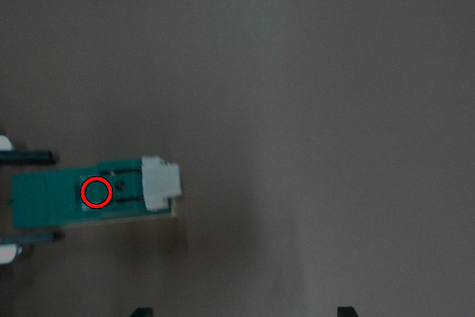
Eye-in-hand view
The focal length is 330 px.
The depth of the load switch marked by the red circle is 0.249 metres.
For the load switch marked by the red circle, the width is 0.043 metres.
